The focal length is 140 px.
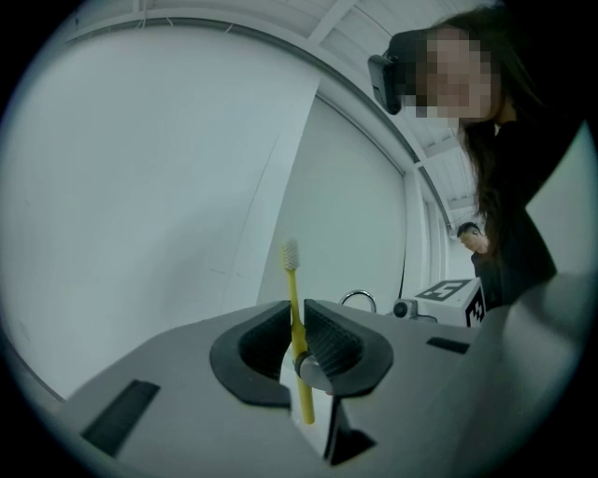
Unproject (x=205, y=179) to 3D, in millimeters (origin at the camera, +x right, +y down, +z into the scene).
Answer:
(-282, -167, 368)

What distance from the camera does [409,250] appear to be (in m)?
1.280

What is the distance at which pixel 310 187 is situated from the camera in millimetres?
747

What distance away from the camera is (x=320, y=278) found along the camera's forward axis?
0.717 m

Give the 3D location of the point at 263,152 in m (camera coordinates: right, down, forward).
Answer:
(-0.124, -0.303, 0.470)

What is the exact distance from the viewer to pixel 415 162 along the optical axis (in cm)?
139.4

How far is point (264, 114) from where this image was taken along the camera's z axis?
489mm

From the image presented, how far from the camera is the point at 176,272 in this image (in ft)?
1.006

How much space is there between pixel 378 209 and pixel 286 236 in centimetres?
88.6

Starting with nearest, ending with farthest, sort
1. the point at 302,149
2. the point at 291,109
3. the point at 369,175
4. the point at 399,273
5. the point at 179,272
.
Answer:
the point at 179,272, the point at 291,109, the point at 302,149, the point at 369,175, the point at 399,273

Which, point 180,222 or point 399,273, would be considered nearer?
point 180,222

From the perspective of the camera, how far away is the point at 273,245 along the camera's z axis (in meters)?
0.608

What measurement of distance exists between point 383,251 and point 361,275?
35.9 centimetres

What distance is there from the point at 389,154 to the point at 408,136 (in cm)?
31.0

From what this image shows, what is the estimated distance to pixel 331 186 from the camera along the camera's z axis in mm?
828

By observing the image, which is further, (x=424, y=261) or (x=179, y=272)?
(x=424, y=261)

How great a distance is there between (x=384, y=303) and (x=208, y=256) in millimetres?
1318
